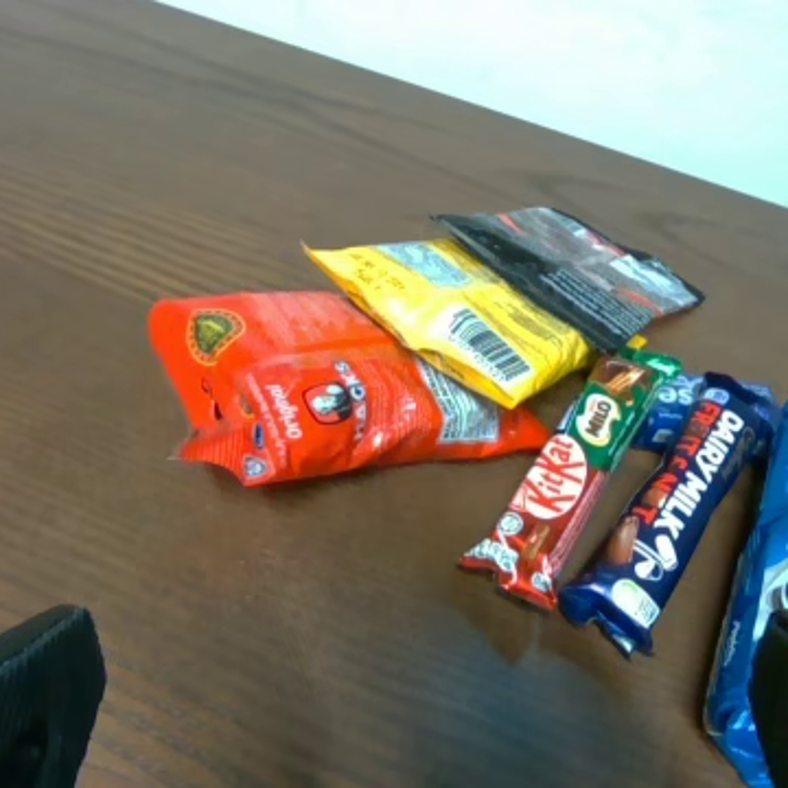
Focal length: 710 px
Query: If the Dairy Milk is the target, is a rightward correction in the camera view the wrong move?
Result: no
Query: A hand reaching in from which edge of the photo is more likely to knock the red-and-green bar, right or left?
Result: right
